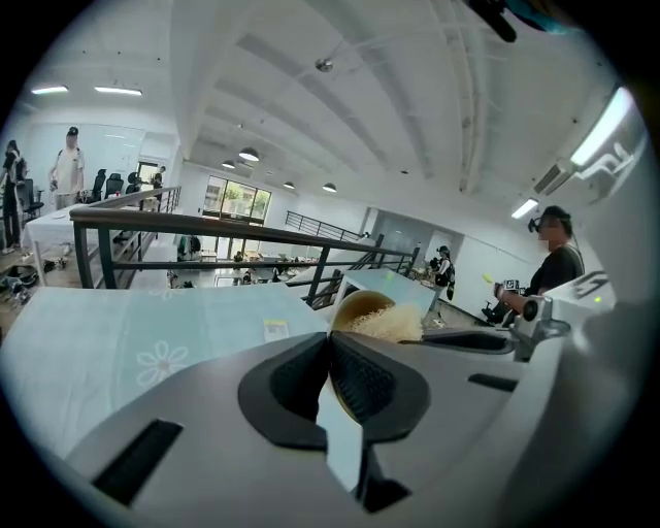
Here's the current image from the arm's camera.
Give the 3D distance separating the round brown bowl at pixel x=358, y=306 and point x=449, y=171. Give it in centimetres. ~525.2 centimetres
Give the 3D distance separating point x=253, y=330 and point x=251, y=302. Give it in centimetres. ~16.1 centimetres
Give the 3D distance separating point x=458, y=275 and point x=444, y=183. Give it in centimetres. ~306.1 centimetres
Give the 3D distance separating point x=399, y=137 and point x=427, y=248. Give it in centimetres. ~373.8 centimetres
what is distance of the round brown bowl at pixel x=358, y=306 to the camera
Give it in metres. About 0.141 metres.
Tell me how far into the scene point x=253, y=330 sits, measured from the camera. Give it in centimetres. Its depth is about 47.3 centimetres.
